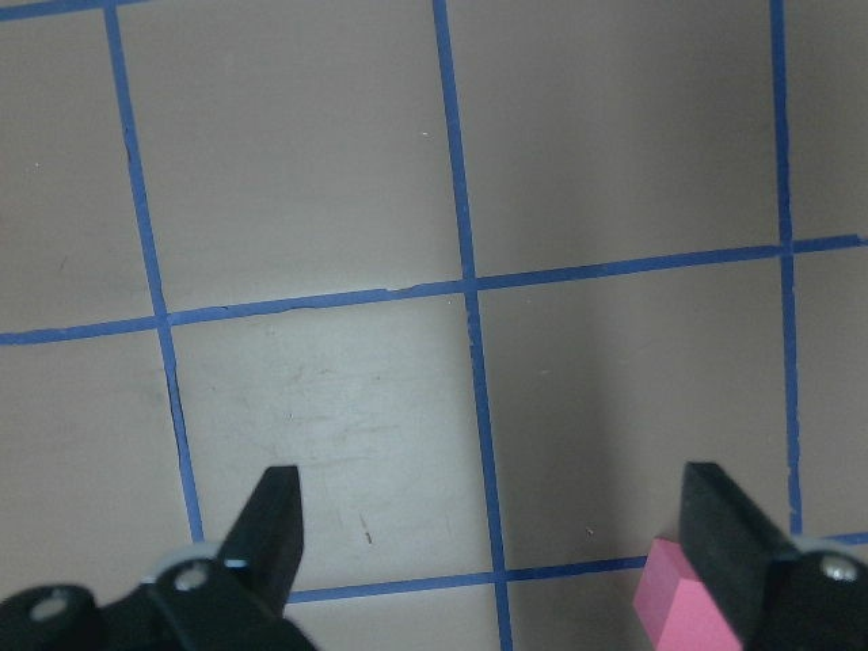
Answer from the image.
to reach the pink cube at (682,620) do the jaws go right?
Yes.
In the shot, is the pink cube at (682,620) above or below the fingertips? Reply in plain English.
The pink cube at (682,620) appears below the fingertips in the shot.
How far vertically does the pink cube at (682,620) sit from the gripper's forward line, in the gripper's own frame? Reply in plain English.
23 cm down relative to the gripper axis.
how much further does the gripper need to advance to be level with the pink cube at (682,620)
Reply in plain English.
Around 25 cm to go.
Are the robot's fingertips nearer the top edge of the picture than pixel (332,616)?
Yes.
